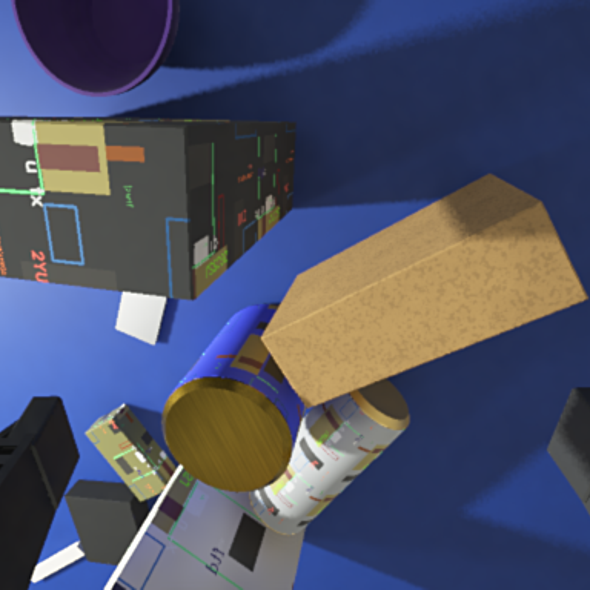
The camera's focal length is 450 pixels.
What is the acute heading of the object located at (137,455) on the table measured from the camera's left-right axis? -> 56°
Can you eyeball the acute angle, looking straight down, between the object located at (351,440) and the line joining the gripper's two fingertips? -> 58°
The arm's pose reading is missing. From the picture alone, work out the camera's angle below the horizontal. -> 67°
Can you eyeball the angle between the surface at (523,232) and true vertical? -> 90°
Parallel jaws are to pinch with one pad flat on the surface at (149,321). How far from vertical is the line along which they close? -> 1°
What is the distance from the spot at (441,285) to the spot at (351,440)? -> 13.7 cm
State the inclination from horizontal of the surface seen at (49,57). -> 76°
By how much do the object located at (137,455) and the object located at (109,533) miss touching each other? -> 1.0 cm
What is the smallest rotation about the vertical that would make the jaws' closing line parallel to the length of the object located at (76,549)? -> 40°
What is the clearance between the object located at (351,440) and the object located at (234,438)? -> 1.0 cm
